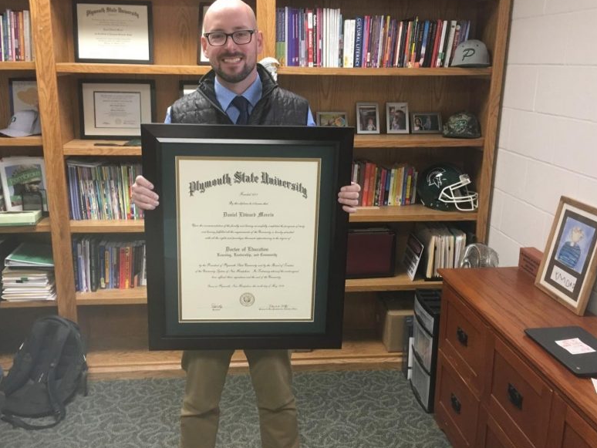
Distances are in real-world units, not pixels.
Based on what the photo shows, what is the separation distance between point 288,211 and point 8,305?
182 cm

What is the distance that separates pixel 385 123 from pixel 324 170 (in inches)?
57.6

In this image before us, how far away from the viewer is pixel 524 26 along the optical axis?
7.99 feet

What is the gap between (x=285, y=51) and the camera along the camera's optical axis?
8.48 feet

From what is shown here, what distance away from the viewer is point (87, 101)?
272 centimetres

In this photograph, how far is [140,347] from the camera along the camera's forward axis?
2.94 m

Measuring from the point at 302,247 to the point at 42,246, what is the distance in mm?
1736

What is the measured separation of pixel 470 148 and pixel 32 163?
217cm

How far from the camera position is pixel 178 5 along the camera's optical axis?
8.78 feet

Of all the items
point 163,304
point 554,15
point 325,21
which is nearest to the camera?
point 163,304

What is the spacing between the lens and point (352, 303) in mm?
3167

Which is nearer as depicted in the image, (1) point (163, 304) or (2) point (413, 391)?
(1) point (163, 304)

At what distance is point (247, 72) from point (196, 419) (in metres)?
1.11

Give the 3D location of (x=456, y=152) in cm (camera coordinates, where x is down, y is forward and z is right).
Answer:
(-38, 301, 84)

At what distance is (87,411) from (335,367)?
1.19 metres

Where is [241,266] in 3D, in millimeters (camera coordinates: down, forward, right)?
(122, 1616, -166)

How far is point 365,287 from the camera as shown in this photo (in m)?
2.80

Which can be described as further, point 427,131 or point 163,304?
point 427,131

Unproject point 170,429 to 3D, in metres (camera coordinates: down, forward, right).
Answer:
(0.87, 2.37, -0.54)

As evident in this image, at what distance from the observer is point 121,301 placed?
2.72 m

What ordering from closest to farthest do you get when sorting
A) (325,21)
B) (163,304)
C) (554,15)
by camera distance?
(163,304) < (554,15) < (325,21)

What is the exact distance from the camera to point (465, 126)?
2.70m

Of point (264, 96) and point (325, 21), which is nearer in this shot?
point (264, 96)
